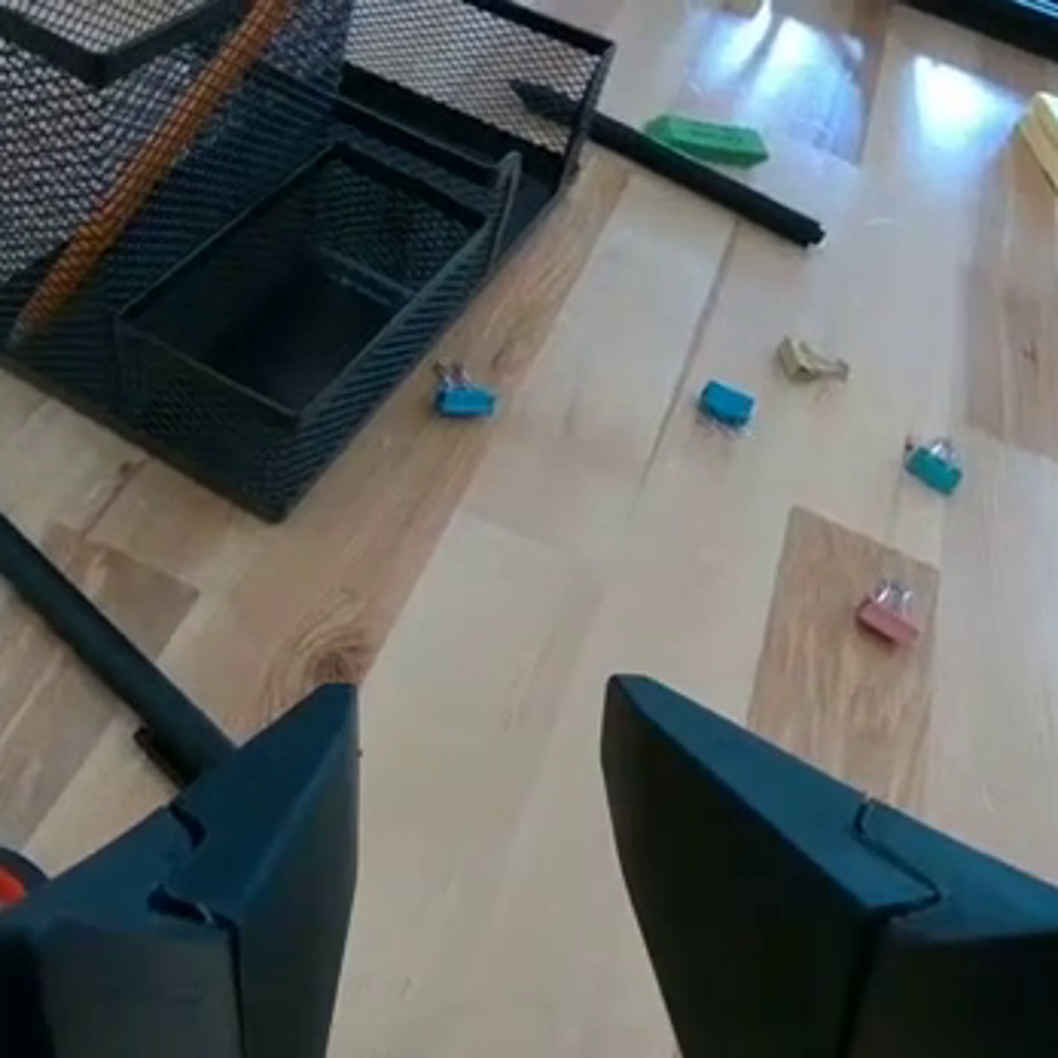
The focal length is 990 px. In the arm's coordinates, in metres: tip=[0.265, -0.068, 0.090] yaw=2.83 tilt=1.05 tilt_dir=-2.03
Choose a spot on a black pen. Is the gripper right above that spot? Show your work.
Black pen: pixel (41, 596)
Going straight down, the gripper lands at: (320, 988)
Error right in the image: about -0.068 m
Error up in the image: about 0.076 m
Image right, in the arm's axes = (cos(yaw), sin(yaw)) = (cos(2.83), sin(2.83)) = (-0.952, 0.307)
Image up, in the arm's axes = (-sin(yaw), cos(yaw)) = (-0.307, -0.952)
Move = error right * image right + error up * image up = -0.068 * (-0.952, 0.307) + 0.076 * (-0.307, -0.952) = (0.041, -0.093) m
New position = tip + move = (0.265, -0.068) + (0.041, -0.093) = (0.306, -0.161) m
Distance to move = sqrt(0.041^2 + (-0.093)^2) = 0.102 m
Lined up (within 0.02 m)? 0.102 >= 0.02, so no
